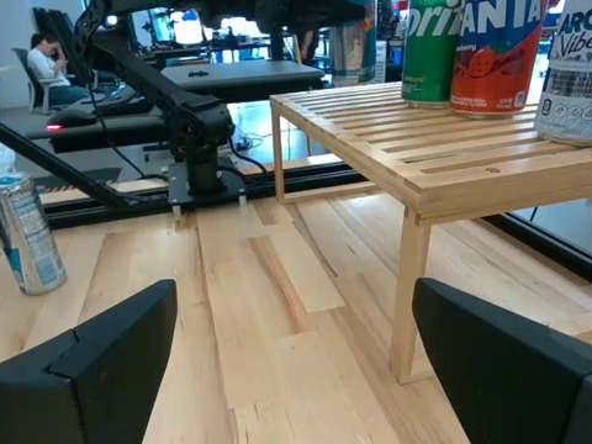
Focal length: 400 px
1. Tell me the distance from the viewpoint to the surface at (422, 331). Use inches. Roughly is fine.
4 inches.
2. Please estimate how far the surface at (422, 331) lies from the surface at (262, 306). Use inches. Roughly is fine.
13 inches.
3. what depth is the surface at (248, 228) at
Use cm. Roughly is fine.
57 centimeters.
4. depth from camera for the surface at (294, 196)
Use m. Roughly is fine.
0.65 meters.
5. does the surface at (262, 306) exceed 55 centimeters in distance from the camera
No.
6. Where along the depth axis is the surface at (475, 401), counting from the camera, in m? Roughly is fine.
0.08 meters.
